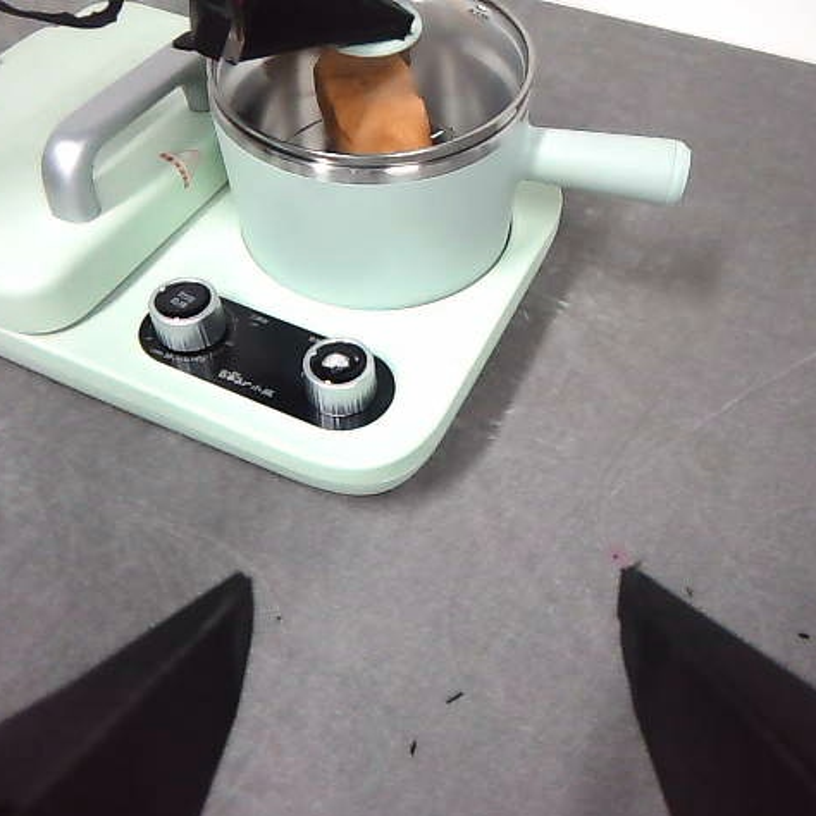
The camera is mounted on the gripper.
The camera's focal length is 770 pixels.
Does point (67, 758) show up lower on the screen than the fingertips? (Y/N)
Y.
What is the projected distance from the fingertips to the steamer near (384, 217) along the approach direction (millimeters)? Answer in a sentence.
The approach-axis offset between the TCP and the steamer near (384, 217) is 258 millimeters.
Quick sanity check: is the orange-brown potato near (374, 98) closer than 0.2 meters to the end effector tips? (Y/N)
N
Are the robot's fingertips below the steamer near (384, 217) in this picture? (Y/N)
Y.
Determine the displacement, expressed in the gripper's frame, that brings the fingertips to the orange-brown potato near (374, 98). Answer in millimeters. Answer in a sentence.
The hand-frame displacement from the fingertips to the orange-brown potato near (374, 98) is 28 millimeters to the left, 76 millimeters up and 301 millimeters forward.
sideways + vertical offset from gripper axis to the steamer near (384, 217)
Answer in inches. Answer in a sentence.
Aligning the claw with the steamer near (384, 217) in gripper coordinates takes 0.9 inches to the left and 1.0 inches up.
